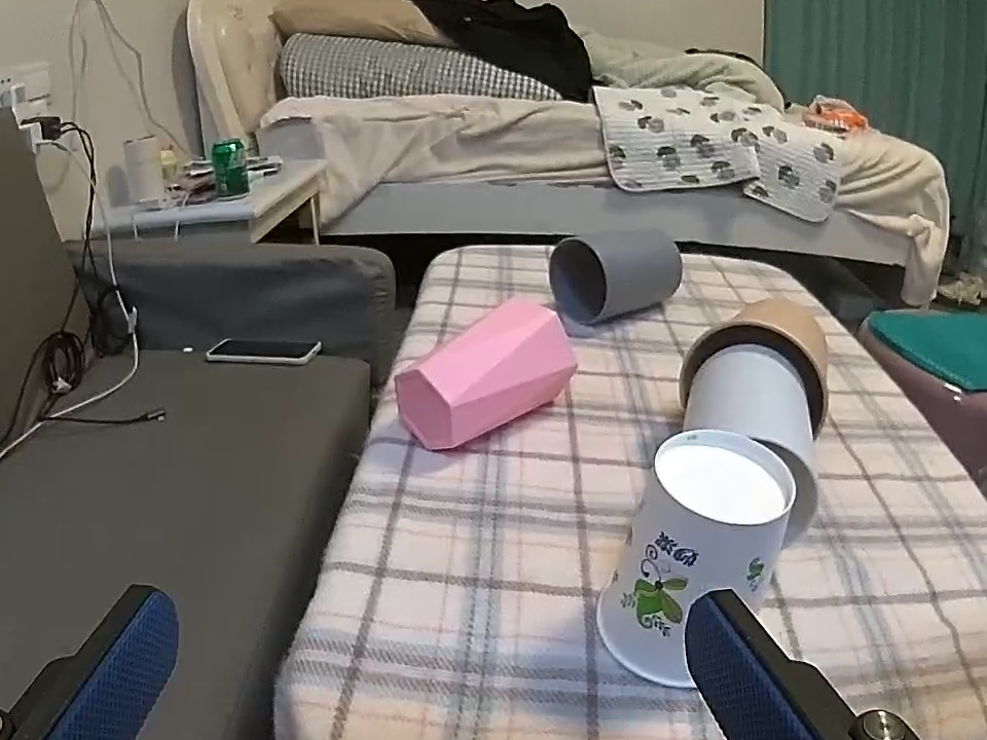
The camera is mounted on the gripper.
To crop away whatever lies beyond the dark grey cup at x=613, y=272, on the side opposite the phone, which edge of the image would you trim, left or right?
right
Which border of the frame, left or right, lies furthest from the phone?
right
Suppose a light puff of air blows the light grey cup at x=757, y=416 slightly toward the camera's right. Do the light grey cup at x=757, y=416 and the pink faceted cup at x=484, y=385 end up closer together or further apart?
further apart
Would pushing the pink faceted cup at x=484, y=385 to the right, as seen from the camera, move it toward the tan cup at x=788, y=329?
yes
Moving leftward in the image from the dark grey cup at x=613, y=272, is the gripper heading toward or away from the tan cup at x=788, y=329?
away from
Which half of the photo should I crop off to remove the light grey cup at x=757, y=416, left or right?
right
